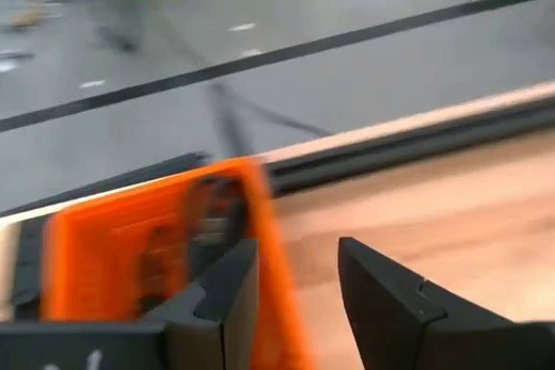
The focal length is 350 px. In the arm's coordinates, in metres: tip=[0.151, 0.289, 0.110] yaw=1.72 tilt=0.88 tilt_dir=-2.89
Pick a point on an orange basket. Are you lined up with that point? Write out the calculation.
Orange basket: at (99, 229)
Where the gripper would land if lowered straight down: (312, 322)
Error right in the image ≈ -0.117 m
Error up in the image ≈ 0.043 m
Image right, in the arm's axes = (cos(yaw), sin(yaw)) = (cos(1.72), sin(1.72)) = (-0.149, 0.989)
Image up, in the arm's axes = (-sin(yaw), cos(yaw)) = (-0.989, -0.149)
Move = error right × image right + error up × image up = -0.117 × (-0.149, 0.989) + 0.043 × (-0.989, -0.149) = (-0.025, -0.122) m
Goal = tip + move = (0.151, 0.289) + (-0.025, -0.122) = (0.126, 0.167) m
Distance to move = √((-0.025)² + (-0.122)²) = 0.125 m
Lined up (within 0.02 m)? 0.125 ≥ 0.02, so no
